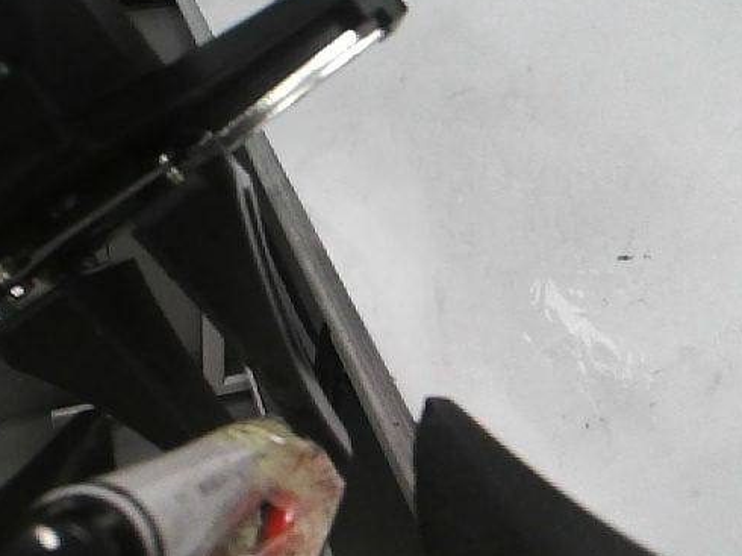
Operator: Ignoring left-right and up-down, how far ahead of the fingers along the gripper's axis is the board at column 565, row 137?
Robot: The forward distance from the fingertips along the gripper's axis to the board at column 565, row 137 is 27.2 cm.
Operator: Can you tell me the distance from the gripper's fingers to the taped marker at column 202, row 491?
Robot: Right now, the taped marker at column 202, row 491 is 3.2 cm from the gripper tips.
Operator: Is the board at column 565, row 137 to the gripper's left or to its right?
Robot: Relative to the end effector, the board at column 565, row 137 falls on the right.
